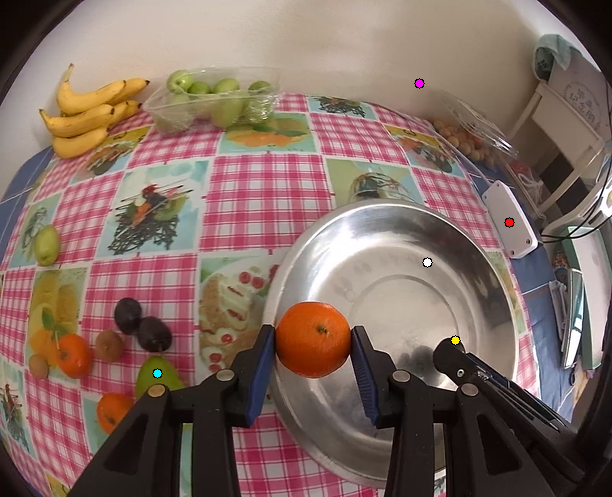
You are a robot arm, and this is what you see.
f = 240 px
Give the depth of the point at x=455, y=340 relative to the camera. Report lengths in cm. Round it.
About 15 cm
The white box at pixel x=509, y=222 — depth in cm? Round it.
About 25 cm
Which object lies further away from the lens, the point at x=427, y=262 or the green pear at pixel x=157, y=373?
The point at x=427, y=262
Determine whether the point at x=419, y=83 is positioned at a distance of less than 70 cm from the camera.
Yes
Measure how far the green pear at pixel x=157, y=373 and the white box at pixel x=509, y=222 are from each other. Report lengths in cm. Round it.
About 43 cm
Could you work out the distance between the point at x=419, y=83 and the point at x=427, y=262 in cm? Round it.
About 38 cm
